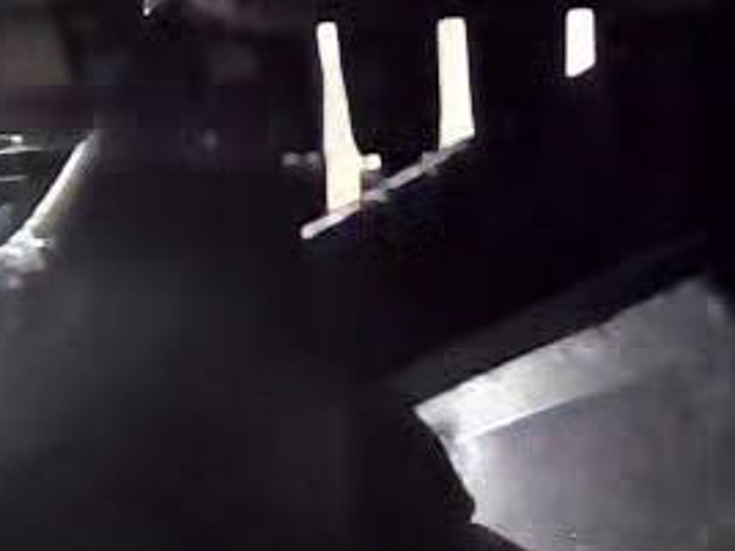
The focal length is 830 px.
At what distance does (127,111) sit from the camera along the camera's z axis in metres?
0.068

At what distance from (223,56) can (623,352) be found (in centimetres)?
5.4

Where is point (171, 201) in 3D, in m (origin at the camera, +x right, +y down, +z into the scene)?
(-0.016, -0.006, 0.066)

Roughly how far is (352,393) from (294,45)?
0.038 metres

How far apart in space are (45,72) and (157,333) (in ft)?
0.079

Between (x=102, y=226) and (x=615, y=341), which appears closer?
(x=102, y=226)

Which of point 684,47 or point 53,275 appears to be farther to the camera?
point 684,47

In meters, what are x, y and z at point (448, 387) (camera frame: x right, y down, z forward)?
(0.009, 0.012, 0.096)

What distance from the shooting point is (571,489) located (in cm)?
9.1

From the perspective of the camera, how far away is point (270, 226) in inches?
3.08

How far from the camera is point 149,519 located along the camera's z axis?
2.70 inches

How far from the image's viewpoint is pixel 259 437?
7.5cm

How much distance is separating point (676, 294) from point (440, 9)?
0.041 metres

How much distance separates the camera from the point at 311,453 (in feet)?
0.265

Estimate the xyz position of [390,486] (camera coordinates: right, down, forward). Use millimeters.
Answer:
(2, 21, 90)

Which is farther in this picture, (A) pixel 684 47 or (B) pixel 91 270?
(A) pixel 684 47

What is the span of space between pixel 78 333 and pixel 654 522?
2.37 inches

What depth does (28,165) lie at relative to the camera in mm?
64

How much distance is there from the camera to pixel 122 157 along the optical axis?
0.211ft

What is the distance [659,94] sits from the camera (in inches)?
3.59
